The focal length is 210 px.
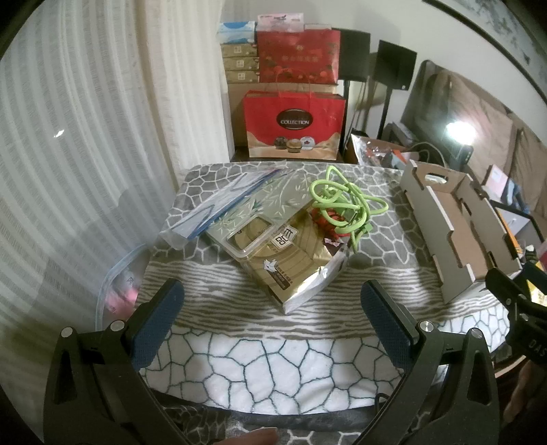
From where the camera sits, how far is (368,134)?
3.547 ft

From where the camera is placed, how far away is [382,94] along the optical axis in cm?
88.0

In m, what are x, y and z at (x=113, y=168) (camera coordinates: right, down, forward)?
(-0.328, -0.108, 0.337)

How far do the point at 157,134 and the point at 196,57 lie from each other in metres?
0.210

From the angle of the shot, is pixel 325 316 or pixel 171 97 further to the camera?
pixel 171 97

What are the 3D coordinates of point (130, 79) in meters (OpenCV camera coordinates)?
(-0.253, -0.251, 0.248)

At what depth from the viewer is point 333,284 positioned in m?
0.238

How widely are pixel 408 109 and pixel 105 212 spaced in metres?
1.390

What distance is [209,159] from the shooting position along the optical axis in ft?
1.840

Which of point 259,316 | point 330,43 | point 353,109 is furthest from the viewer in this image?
point 353,109

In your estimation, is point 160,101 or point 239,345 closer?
point 239,345

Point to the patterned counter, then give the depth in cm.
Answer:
(274, 359), 18.1 cm

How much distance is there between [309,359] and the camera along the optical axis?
0.179m

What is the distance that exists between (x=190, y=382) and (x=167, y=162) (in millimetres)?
419

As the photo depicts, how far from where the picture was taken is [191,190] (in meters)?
0.365

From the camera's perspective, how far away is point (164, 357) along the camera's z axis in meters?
0.176

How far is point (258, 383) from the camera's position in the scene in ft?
0.533

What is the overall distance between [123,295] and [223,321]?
426 mm
